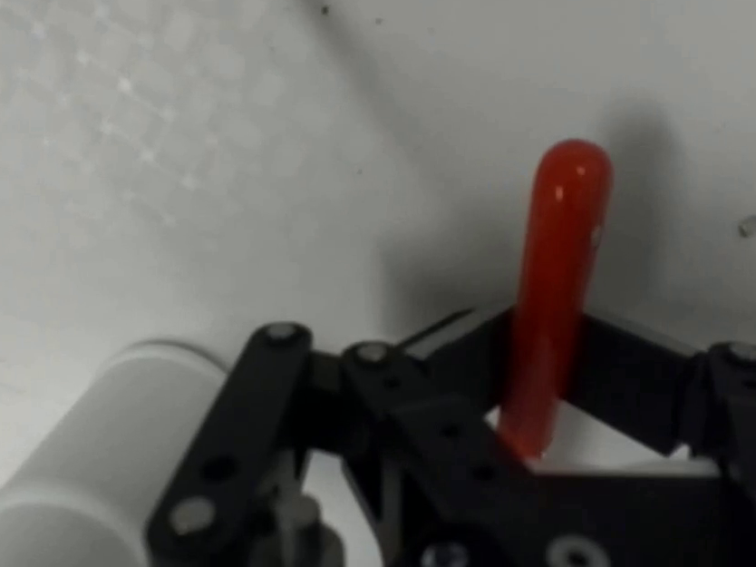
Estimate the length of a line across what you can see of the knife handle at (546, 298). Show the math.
Actual span: about 1.4 cm
Endpoints: (518, 293), (583, 306)
Span in the image = sqrt((583 - 518)^2 + (306 - 293)^2) = 66 px
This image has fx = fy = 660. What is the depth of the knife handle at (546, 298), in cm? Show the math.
Depth = focal length * actual span / span in the image = 660 * 1.4 / 66 = 14.0 cm
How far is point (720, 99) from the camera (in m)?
0.14
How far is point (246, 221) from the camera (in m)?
0.16
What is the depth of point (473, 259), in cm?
16.1
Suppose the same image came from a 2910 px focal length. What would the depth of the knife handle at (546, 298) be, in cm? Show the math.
Depth = focal length * actual span / span in the image = 2910 * 1.4 / 66 = 61.7 cm
